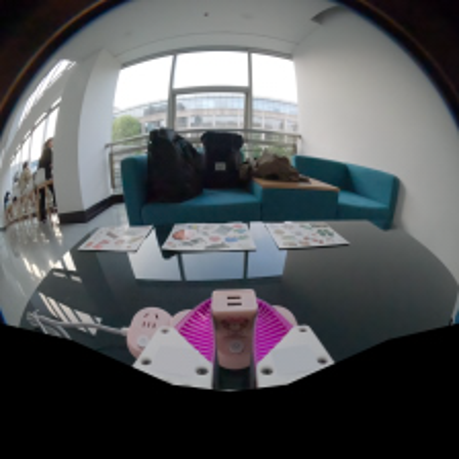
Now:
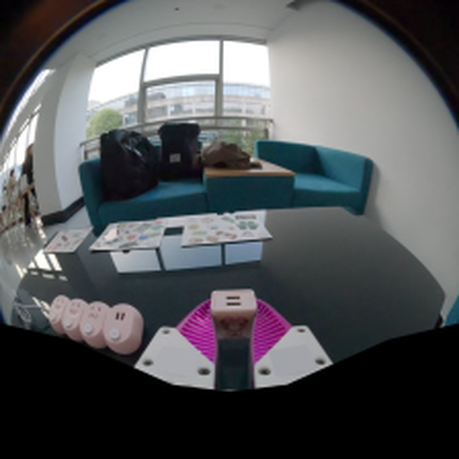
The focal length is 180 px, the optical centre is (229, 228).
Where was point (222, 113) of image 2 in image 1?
[251, 126]
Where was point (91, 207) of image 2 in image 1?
[133, 208]
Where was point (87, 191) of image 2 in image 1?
[129, 190]
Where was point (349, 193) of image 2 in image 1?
[379, 209]
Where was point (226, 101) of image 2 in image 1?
[256, 114]
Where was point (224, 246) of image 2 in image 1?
[316, 250]
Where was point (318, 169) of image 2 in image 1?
[349, 185]
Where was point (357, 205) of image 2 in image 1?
[385, 221]
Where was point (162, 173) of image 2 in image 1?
[206, 180]
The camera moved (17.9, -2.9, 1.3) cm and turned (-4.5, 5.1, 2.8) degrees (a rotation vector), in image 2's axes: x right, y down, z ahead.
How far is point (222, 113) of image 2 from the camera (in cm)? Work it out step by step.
In image 1: (251, 126)
Lens distortion: too large to triangulate
Depth ≈ 250.2 cm
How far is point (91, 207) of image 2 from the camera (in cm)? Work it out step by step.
In image 1: (133, 208)
Lens distortion: too large to triangulate
Depth ≈ 74.6 cm
